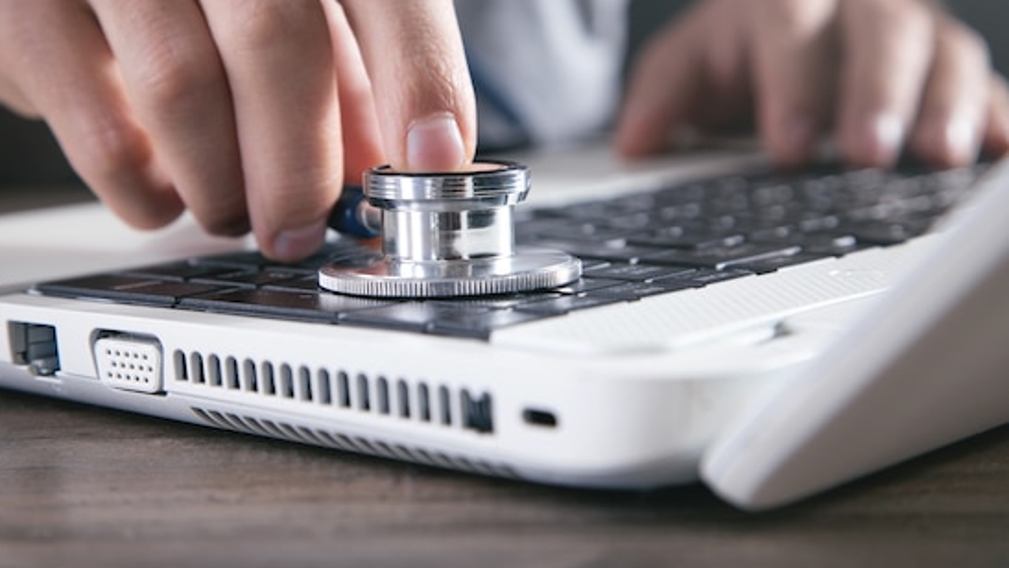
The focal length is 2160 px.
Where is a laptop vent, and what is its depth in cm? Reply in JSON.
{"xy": [347, 441], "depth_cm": 34.9}
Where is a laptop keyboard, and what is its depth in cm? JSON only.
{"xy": [589, 233], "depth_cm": 45.8}
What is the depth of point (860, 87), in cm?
65.3
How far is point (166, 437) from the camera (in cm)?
37.3
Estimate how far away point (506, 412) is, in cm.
32.4
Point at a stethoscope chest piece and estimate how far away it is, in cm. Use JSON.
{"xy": [449, 238], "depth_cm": 38.3}
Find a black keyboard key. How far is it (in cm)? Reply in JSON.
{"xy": [279, 303], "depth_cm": 36.8}
